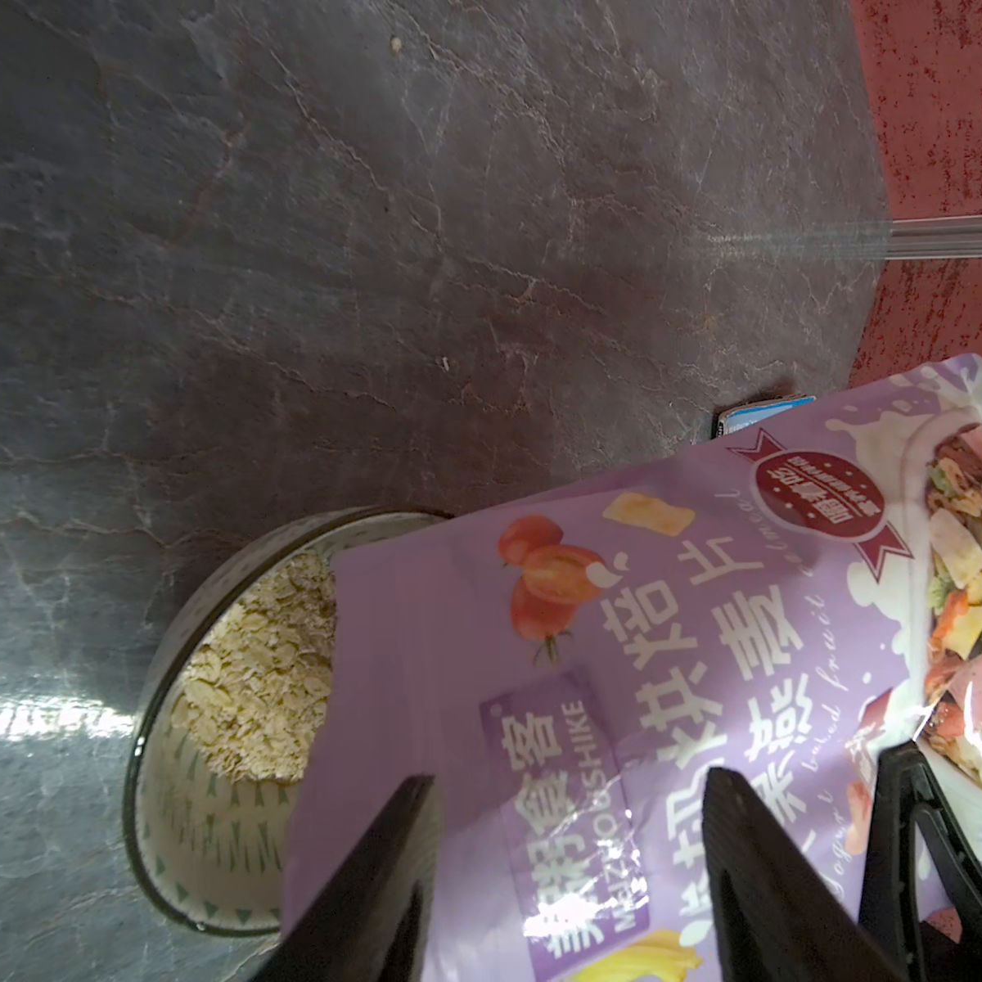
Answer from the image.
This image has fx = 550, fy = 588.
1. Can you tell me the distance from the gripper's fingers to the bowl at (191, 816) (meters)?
0.118 m from the fingertips.
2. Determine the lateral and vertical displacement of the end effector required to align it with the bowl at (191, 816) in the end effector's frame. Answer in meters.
It's 0.101 m left and 0.051 m down in the gripper's frame.
